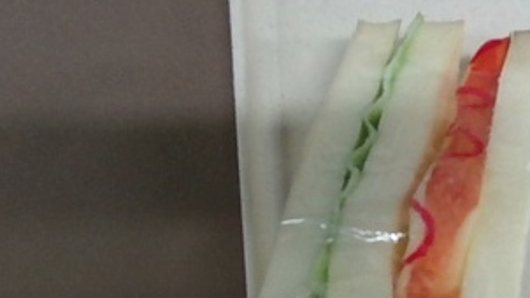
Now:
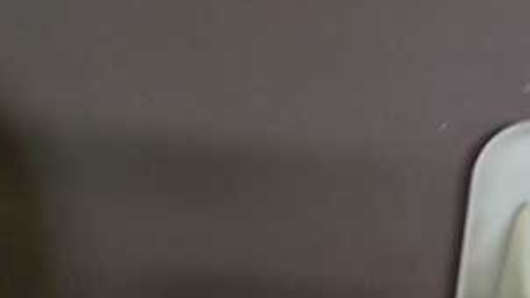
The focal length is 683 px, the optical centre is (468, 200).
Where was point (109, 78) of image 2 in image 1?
out of view
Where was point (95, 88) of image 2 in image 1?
out of view
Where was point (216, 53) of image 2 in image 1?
out of view
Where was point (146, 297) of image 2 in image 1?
out of view
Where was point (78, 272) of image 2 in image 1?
out of view
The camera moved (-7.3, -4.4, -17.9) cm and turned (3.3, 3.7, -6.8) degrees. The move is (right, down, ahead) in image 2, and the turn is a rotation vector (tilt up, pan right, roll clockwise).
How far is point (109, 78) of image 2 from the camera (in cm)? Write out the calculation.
Match in image 1: out of view, so can't triangulate
Estimated depth: about 34.7 cm
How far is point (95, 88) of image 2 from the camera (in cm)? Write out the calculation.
Match in image 1: out of view, so can't triangulate
Estimated depth: about 34.7 cm
